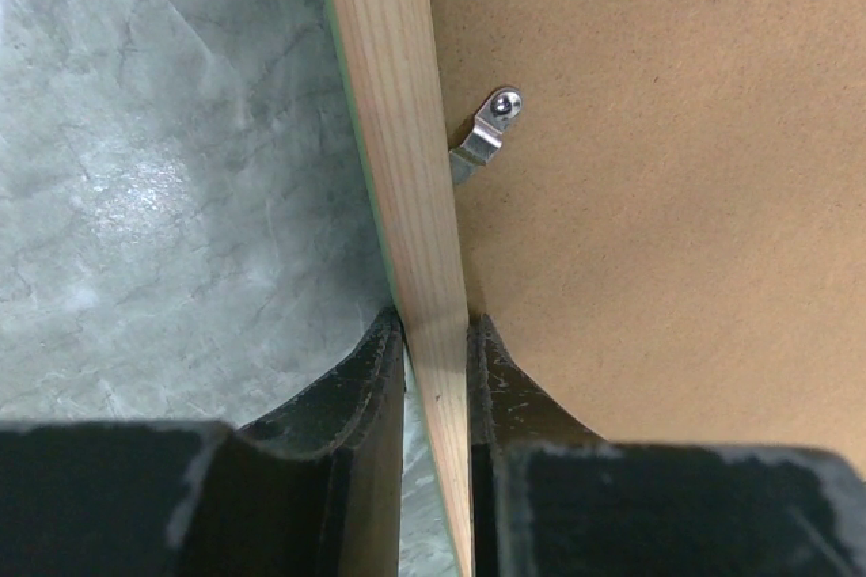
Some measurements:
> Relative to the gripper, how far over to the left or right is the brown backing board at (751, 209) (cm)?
8.3 centimetres to the right
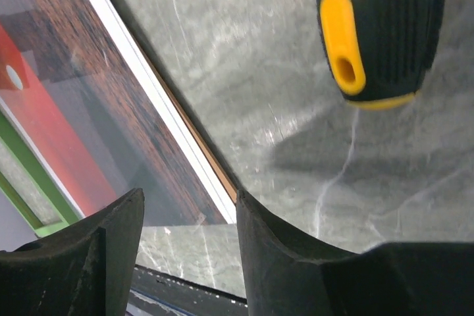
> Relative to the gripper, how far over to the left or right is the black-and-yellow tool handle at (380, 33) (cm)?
5.2 centimetres to the right
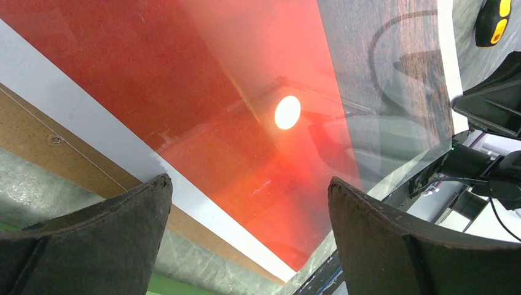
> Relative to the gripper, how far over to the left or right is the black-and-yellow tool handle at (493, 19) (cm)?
28.3 centimetres to the right
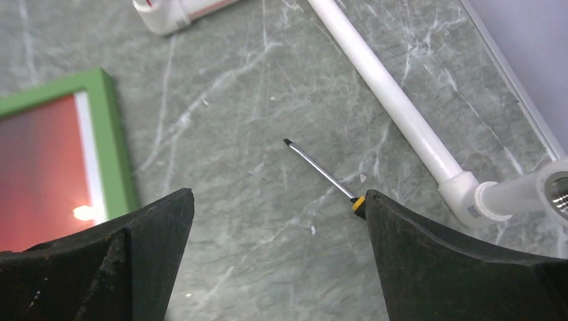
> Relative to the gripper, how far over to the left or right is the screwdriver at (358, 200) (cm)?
7.0 centimetres to the right
